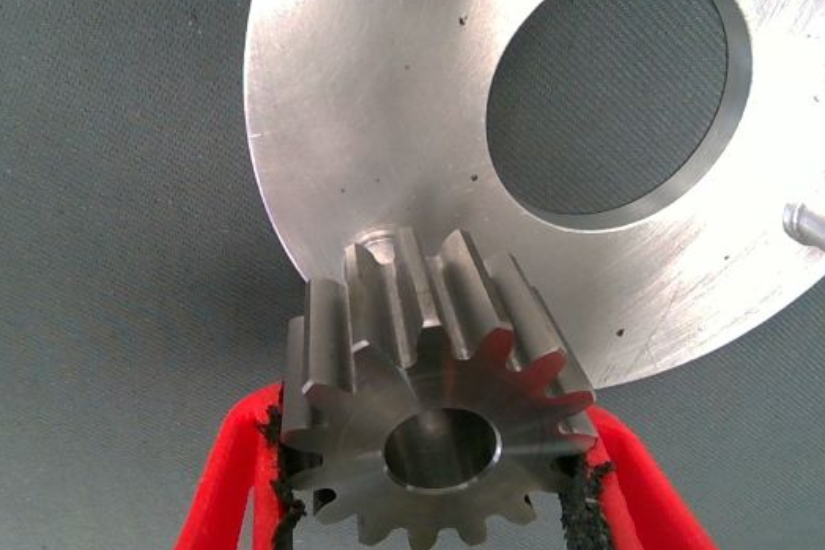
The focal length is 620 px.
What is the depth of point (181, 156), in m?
0.117
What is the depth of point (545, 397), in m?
0.077
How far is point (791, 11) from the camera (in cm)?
10.7
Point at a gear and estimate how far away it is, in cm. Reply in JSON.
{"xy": [436, 393], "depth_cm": 7.6}
